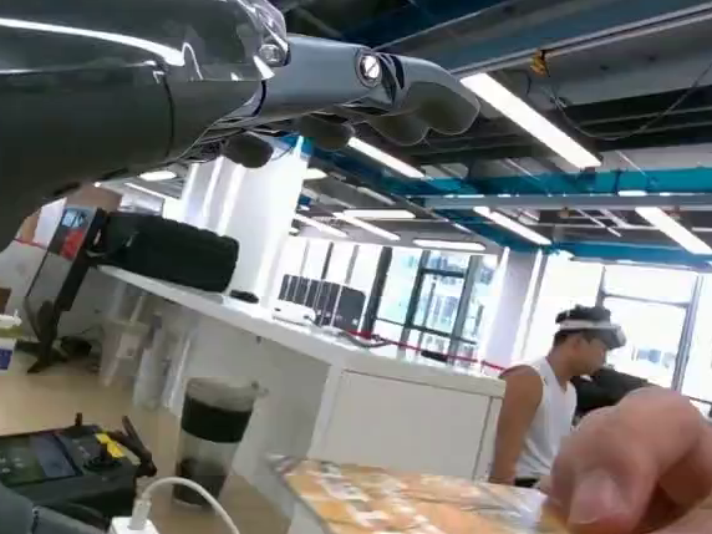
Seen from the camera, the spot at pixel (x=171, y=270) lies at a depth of 943 millimetres.
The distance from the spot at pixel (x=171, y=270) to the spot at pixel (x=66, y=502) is 509 millimetres.
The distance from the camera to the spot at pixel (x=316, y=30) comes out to 3288 millimetres.
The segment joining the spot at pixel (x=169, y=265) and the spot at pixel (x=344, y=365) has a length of 637 millimetres.
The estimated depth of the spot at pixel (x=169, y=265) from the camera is 939 millimetres.
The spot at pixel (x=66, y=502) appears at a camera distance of 484 millimetres.
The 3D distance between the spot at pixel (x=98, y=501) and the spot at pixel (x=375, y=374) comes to 313 millimetres.
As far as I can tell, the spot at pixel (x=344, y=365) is 395 millimetres from the camera.
